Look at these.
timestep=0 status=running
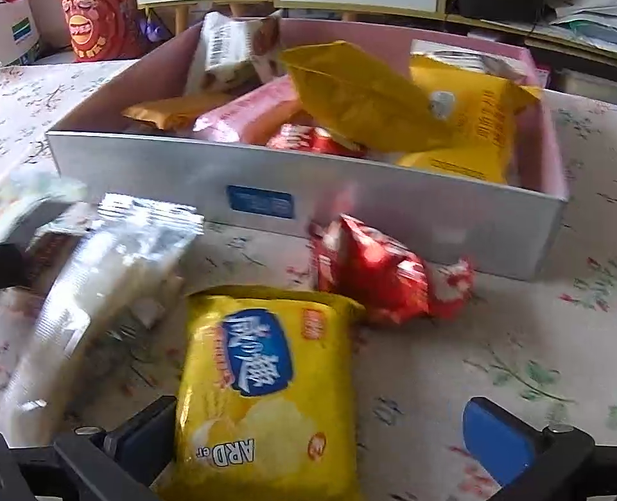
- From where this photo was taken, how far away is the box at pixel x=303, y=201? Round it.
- 8 in
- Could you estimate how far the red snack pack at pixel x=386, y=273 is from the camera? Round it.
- 7 in
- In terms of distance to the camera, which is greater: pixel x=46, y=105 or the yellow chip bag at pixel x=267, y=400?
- pixel x=46, y=105
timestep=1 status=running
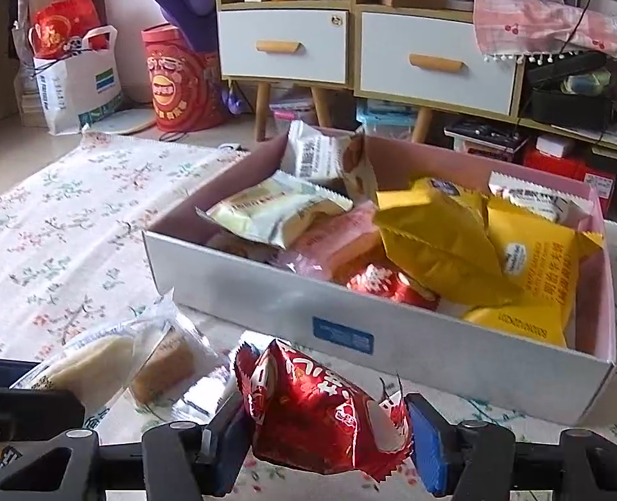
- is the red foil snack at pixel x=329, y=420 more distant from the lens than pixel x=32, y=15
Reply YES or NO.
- NO
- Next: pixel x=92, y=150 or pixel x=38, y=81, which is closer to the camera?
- pixel x=92, y=150
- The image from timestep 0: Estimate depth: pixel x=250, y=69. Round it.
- 12 in
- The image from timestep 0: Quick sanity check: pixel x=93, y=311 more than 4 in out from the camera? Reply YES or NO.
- YES
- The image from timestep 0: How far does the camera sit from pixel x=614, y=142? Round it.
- 12 in
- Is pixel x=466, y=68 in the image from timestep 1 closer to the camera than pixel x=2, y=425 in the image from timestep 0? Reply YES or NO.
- NO
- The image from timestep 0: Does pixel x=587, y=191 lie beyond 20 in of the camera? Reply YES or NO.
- NO
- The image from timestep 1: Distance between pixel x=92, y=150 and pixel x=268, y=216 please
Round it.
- 14 in
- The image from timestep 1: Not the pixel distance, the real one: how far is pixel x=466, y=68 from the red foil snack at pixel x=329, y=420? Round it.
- 40 in
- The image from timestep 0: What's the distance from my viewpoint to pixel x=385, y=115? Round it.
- 8 in
